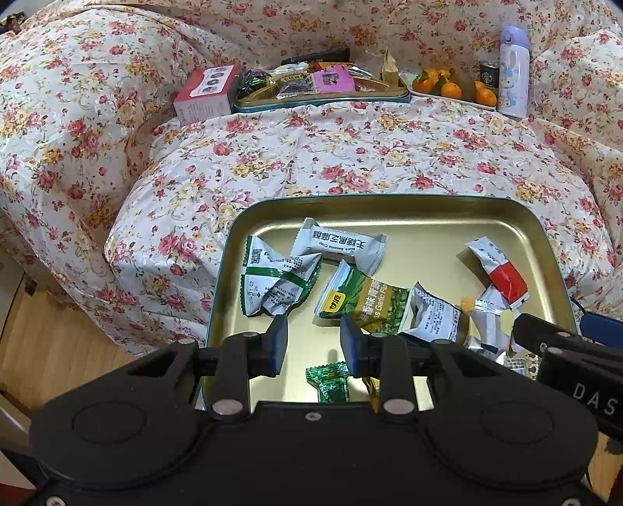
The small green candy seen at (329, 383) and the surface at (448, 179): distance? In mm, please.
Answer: 268 millimeters
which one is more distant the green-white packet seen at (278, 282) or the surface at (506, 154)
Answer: the surface at (506, 154)
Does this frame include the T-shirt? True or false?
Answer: false
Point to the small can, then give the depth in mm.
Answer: (489, 76), 431 millimeters
